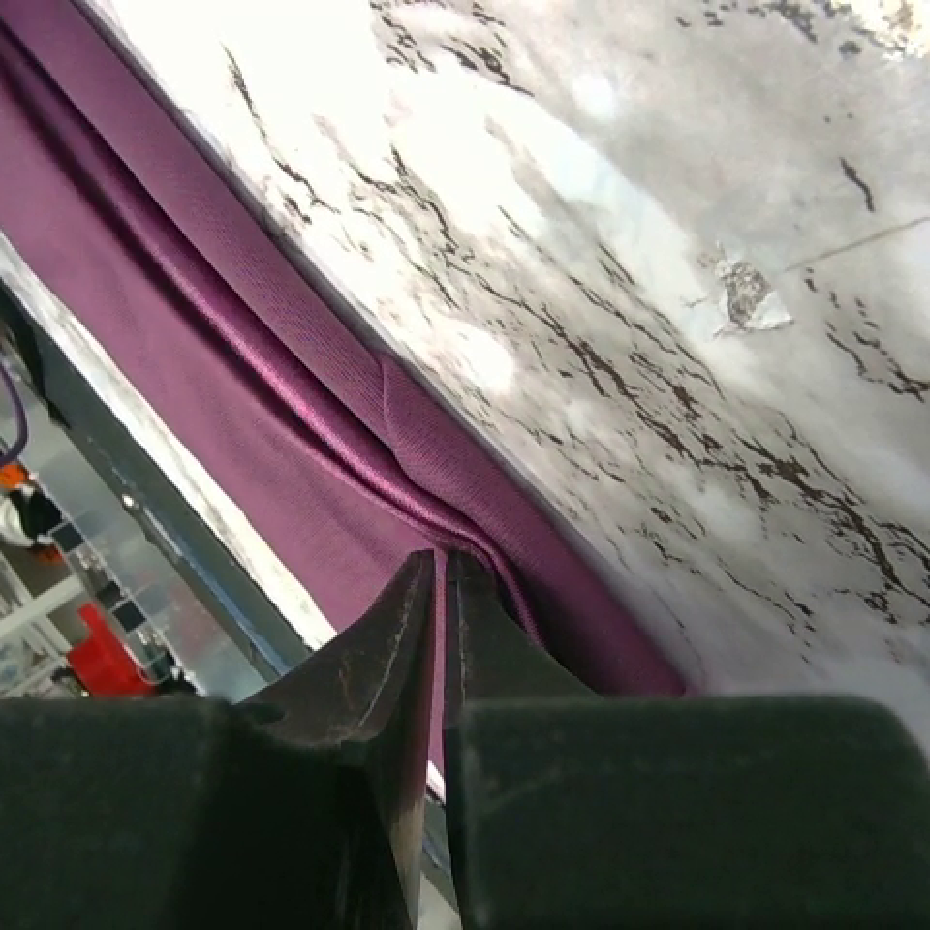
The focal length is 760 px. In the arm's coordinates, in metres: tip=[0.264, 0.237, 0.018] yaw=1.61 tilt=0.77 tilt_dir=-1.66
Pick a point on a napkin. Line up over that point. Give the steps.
Napkin: at (219, 369)
Spot straight below the gripper: (474, 543)
Error right in the picture: about -0.063 m
Error up in the picture: about 0.019 m
Picture right, in the arm's axes = (cos(yaw), sin(yaw)) = (cos(1.61), sin(1.61)) = (-0.039, 0.999)
Picture up, in the arm's axes = (-sin(yaw), cos(yaw)) = (-0.999, -0.039)
Move = error right * picture right + error up * picture up = -0.063 * (-0.039, 0.999) + 0.019 * (-0.999, -0.039) = (-0.017, -0.064) m
New position = tip + move = (0.264, 0.237) + (-0.017, -0.064) = (0.247, 0.173) m
Distance to move = sqrt((-0.017)^2 + (-0.064)^2) = 0.066 m
Lined up before moving (within 0.02 m)? 0.066 >= 0.02, so no
